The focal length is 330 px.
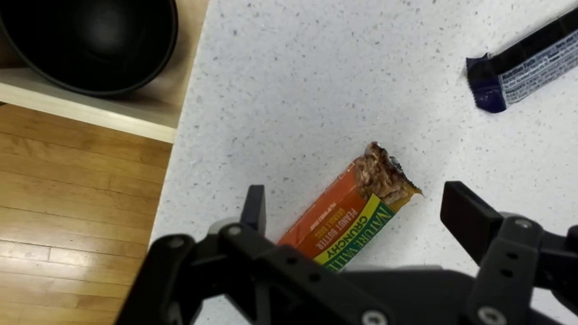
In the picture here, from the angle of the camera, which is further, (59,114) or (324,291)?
(59,114)

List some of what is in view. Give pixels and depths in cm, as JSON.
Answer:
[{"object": "orange bar", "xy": [345, 214], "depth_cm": 21.1}]

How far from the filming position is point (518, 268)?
84 millimetres

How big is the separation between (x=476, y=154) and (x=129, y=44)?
12.04 inches

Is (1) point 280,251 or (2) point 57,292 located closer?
(1) point 280,251

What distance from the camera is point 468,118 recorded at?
0.24m

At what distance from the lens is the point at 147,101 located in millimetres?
309

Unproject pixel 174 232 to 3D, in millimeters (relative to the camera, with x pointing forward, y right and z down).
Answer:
(216, -77, 48)

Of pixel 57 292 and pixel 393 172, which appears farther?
pixel 57 292

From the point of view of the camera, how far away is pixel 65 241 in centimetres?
107.9

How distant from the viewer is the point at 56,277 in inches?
43.75

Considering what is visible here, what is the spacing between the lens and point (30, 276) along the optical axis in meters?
1.09

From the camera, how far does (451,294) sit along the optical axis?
3.35 inches

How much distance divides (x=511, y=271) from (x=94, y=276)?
4.417ft

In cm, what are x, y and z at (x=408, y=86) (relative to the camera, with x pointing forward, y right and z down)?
(21.9, 7.8, -4.8)

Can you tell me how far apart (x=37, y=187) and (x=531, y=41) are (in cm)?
123.4

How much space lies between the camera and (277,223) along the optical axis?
231 millimetres

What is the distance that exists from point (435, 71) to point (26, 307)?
4.788 feet
